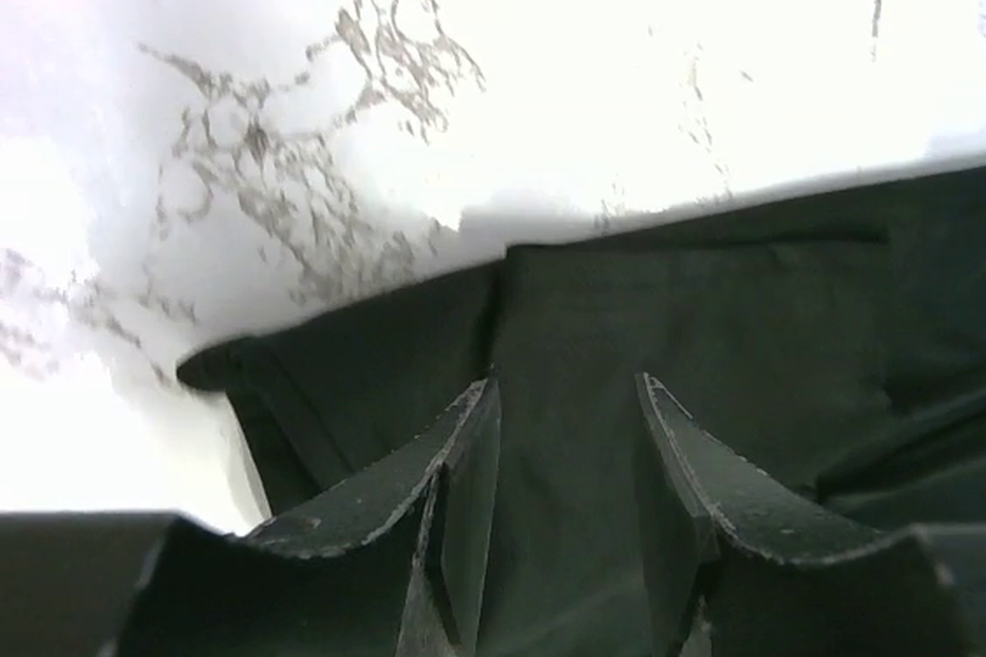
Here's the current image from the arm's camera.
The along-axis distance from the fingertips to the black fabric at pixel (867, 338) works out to 7 cm.
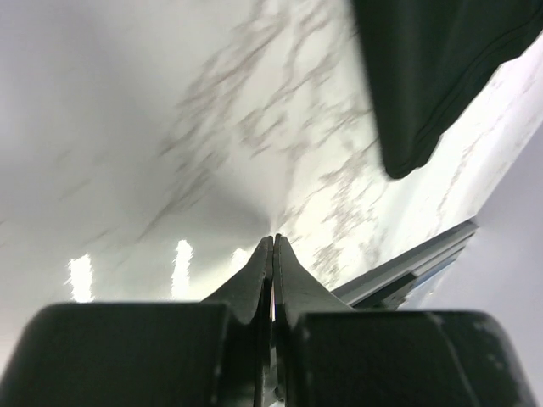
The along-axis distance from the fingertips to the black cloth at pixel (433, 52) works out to 6 cm.
